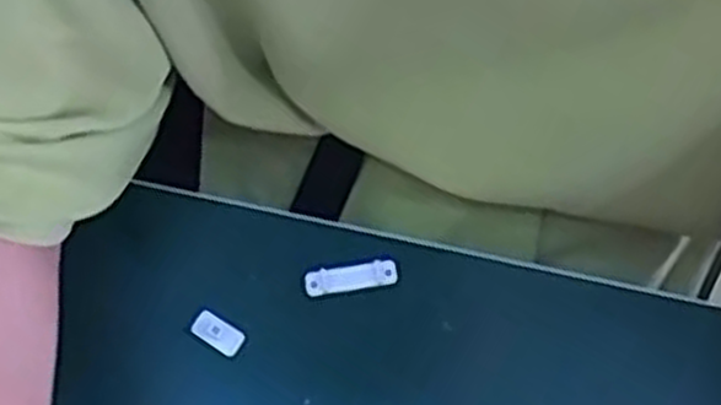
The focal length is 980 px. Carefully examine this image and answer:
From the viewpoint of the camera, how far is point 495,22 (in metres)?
0.322

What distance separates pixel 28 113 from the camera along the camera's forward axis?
0.315m

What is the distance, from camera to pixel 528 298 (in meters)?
0.403

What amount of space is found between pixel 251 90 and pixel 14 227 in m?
0.113

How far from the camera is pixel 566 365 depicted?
15.59 inches

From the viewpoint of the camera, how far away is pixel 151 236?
402 millimetres

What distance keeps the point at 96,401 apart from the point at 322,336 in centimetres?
9.1

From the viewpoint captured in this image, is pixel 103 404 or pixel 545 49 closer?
pixel 545 49

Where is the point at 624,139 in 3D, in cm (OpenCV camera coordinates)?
(9.4, -2.3, 34.8)

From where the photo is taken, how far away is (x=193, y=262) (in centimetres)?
40.4

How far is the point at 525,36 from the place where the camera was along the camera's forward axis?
0.323 metres

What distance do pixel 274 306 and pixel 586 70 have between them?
161 mm

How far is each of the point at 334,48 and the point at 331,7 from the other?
24 millimetres

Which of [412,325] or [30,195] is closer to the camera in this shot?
[30,195]

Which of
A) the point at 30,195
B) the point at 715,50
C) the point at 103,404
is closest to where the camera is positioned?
the point at 715,50

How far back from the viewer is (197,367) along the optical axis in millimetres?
397

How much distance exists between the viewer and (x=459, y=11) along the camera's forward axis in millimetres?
322

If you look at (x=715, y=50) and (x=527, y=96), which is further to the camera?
(x=527, y=96)

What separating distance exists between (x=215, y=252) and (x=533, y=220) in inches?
5.69

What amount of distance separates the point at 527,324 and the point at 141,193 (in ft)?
0.543

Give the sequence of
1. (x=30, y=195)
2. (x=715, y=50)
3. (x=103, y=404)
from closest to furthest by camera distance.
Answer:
(x=715, y=50), (x=30, y=195), (x=103, y=404)

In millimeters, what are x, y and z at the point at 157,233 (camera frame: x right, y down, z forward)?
(-82, 13, 403)

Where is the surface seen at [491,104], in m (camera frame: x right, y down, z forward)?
(0.049, -0.036, 0.360)
